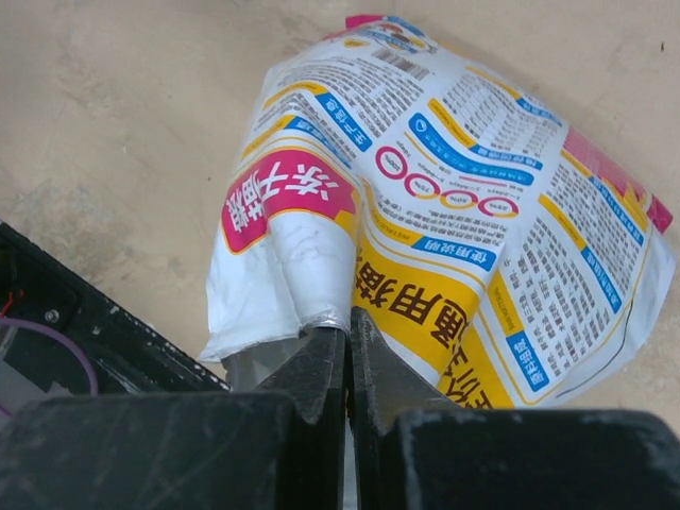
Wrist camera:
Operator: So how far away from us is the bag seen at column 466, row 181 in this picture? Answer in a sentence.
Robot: Along the camera's viewing axis, the bag seen at column 466, row 181 is 0.217 metres out.
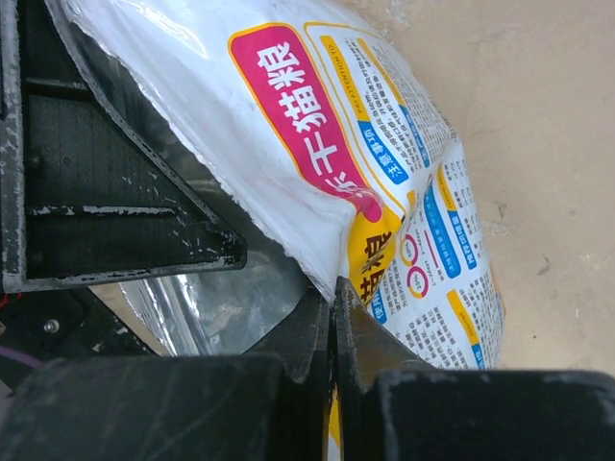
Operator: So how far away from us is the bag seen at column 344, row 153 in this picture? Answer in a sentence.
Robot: Along the camera's viewing axis, the bag seen at column 344, row 153 is 0.158 metres out.
